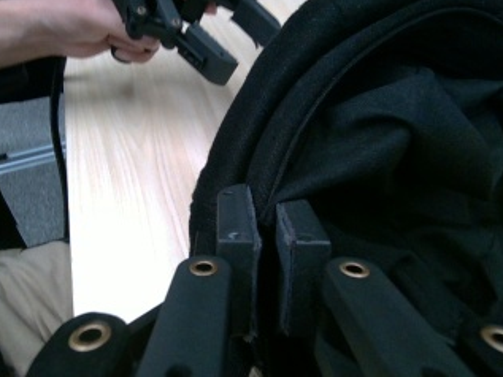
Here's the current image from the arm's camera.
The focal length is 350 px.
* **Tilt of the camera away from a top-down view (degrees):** 36 deg
